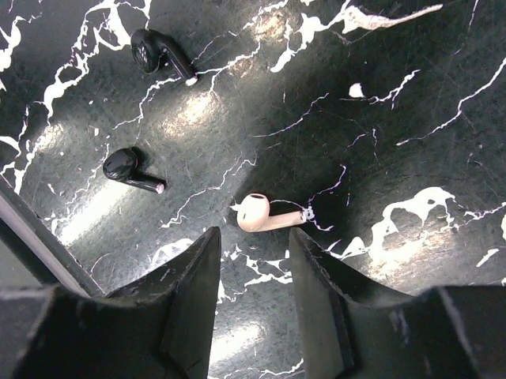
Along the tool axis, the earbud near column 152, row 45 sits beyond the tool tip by 5 cm.
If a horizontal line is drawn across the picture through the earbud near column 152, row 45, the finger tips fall below it.
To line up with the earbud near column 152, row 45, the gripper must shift left.
